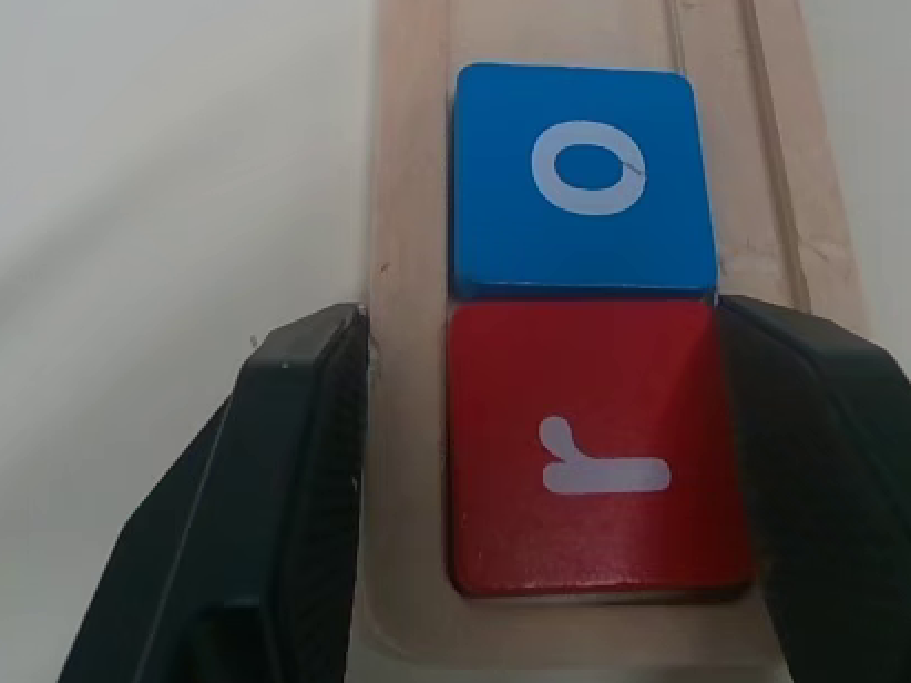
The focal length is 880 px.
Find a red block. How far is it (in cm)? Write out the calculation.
Location: (592, 477)
Edges: (594, 302), (602, 590)
Apparent span = √((602 − 594)² + (590 − 302)²) = 288 px
True span ≈ 3.1 cm
Depth = focal length × true span / apparent span = 880 × 3.1 / 288 = 9.5 cm
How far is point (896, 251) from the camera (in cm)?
11.9
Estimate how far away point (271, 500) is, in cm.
6.5
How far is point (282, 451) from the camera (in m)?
0.070
